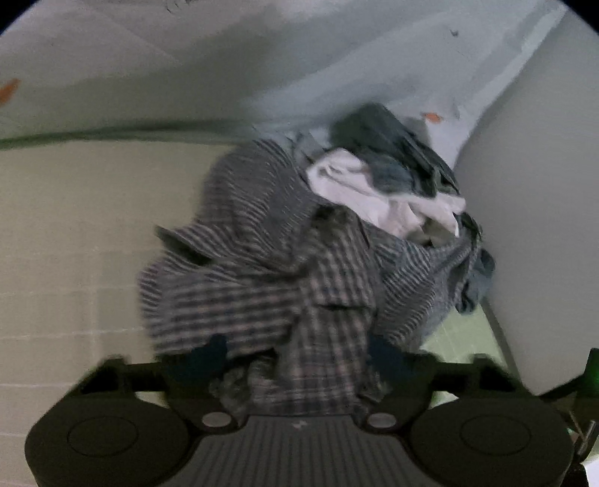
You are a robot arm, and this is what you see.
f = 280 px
Question: What depth would a depth sensor at the camera report for the point at column 511, row 155? Give it in cm.
Answer: 49.7

Question: The point at column 129, row 296 and the point at column 104, row 84: which is further from the camera?
Answer: point at column 104, row 84

Question: How do the point at column 474, row 259 and the point at column 447, row 198 compare, which is closer to the camera?
Answer: point at column 447, row 198

Question: Is the distance from the camera to the point at column 73, row 247 greater than the distance to the point at column 406, row 193? Write 1 for yes and 0 for no.
Answer: 0

